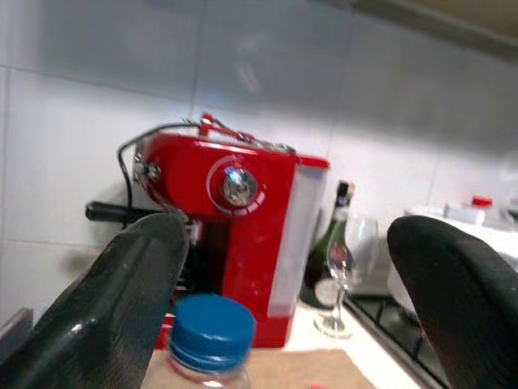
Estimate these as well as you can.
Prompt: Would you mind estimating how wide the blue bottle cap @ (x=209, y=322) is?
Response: 2.9 centimeters

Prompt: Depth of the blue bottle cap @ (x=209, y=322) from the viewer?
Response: 12.0 centimeters

